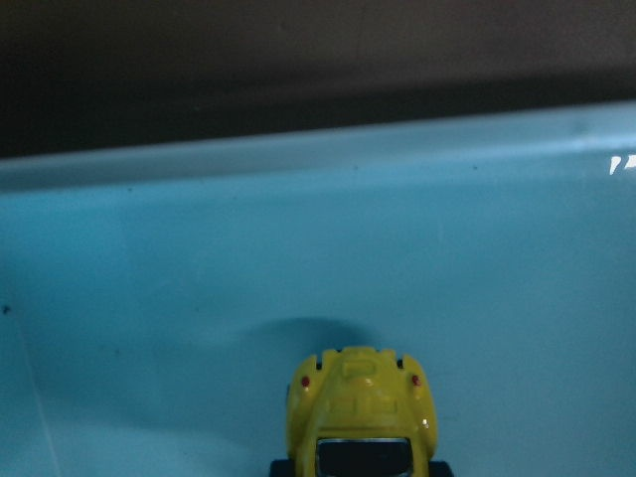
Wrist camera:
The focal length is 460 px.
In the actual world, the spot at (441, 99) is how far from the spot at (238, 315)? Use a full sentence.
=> Between the spot at (441, 99) and the spot at (238, 315), the distance is 10.3 centimeters.
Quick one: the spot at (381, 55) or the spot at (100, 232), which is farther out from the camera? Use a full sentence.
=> For the spot at (100, 232) versus the spot at (381, 55), the deeper object is the spot at (100, 232).
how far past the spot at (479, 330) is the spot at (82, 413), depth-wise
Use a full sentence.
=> Compared with the spot at (479, 330), the spot at (82, 413) is farther from the lens by 2.9 centimeters.
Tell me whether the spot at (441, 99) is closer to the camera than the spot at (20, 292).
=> Yes
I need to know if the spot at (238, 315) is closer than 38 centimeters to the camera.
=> Yes
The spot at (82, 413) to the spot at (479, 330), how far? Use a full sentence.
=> The direct distance between the spot at (82, 413) and the spot at (479, 330) works out to 16.2 centimeters.
